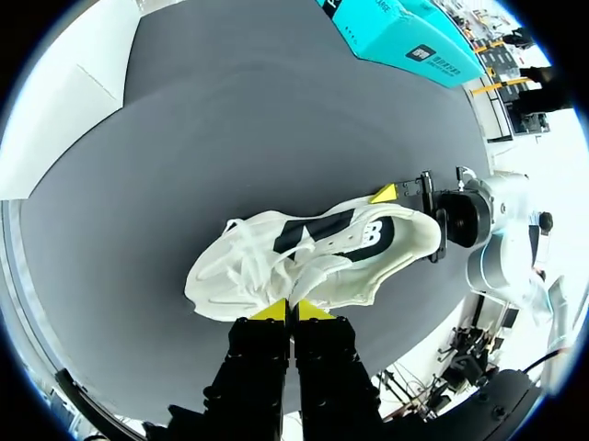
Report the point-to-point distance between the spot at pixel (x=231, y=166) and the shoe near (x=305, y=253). Estimated: 5.3 inches.
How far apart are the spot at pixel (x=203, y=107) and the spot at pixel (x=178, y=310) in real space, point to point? About 10.9 inches, straight-line.
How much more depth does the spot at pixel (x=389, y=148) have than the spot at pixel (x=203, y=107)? The gap is 3.0 inches.
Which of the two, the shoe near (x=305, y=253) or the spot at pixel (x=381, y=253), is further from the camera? The spot at pixel (x=381, y=253) is further.
